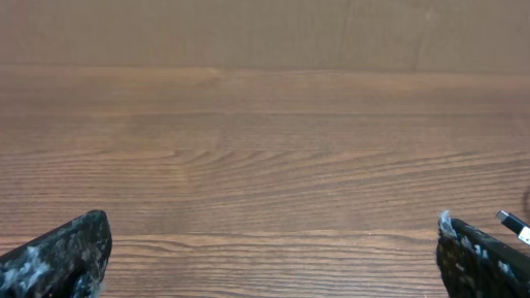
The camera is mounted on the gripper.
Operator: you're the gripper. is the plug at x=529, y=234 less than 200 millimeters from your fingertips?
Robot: no
